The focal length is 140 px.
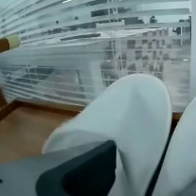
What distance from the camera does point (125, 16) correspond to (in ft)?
0.78

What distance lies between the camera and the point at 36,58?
465 millimetres

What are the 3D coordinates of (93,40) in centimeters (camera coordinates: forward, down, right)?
(30.5, -12.3, -1.5)

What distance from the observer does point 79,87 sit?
400 millimetres

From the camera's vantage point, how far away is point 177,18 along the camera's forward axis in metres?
0.18

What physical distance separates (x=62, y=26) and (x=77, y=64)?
0.338 ft

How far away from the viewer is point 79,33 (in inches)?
12.59

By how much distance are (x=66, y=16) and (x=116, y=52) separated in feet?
0.52

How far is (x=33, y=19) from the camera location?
404 mm

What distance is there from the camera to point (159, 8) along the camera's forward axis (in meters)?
0.19

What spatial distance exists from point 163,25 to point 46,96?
44.1 cm

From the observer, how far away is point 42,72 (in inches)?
18.51

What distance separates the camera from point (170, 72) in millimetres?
229

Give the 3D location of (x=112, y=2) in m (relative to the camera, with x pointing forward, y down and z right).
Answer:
(0.239, -0.179, 0.015)

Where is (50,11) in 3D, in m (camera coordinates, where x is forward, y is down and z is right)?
(0.350, -0.212, -0.137)

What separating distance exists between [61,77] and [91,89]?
107mm
